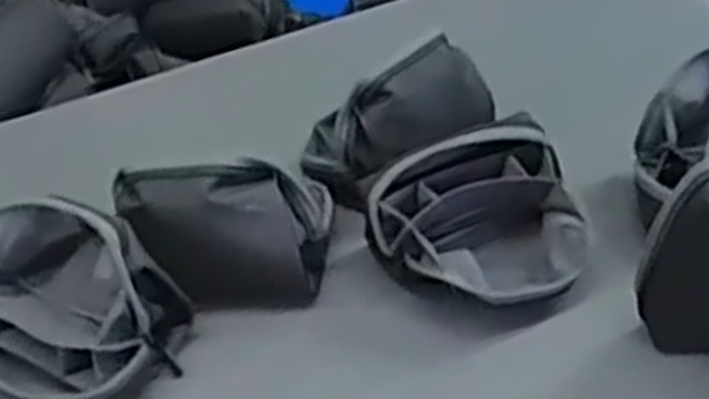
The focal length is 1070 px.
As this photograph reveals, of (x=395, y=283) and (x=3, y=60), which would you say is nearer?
(x=395, y=283)

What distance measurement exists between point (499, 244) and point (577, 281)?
0.078m

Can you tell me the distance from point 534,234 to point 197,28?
2.682ft

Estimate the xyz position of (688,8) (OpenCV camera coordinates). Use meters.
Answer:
(0.426, -0.242, 1.381)

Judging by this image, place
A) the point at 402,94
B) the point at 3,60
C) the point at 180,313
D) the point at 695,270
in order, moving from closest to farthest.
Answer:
the point at 695,270, the point at 180,313, the point at 402,94, the point at 3,60

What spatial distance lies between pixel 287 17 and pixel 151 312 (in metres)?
1.000

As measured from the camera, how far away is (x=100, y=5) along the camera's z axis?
5.076 ft

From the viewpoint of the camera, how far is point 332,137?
0.995m

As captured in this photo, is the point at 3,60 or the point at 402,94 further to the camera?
the point at 3,60

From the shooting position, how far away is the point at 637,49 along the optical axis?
1.481 meters

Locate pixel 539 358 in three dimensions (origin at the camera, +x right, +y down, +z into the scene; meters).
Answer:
(0.147, 0.126, 0.839)

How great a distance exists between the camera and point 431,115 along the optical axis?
3.229 feet

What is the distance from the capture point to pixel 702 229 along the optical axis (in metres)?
0.765

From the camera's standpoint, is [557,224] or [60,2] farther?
[60,2]

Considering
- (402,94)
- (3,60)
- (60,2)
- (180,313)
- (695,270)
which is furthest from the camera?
(60,2)

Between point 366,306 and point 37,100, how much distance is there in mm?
662

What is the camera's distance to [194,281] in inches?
34.66

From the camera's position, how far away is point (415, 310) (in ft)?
2.850

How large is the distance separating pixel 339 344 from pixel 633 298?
0.788ft

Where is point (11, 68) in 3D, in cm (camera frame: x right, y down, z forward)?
(-41.3, -15.6, 132.6)

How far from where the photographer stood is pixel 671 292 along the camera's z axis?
0.807 meters

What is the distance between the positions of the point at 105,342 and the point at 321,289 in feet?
0.701

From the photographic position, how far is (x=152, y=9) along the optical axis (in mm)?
1598
